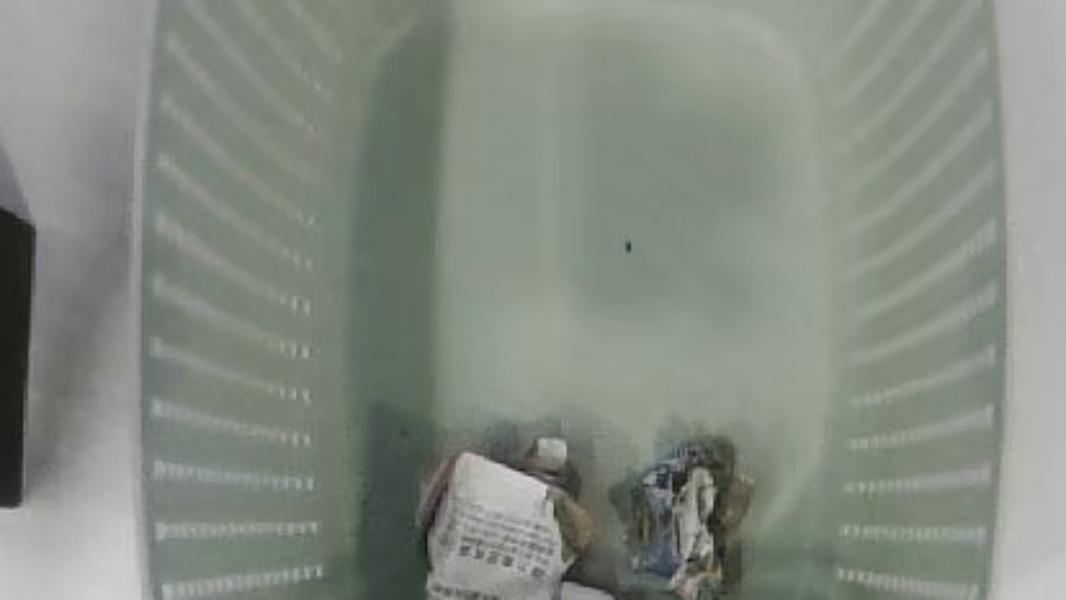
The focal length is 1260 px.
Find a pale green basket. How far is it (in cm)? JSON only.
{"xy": [611, 166], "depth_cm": 32.1}
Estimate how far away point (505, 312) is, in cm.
31.8
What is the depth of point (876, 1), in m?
0.280
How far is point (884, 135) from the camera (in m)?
0.287
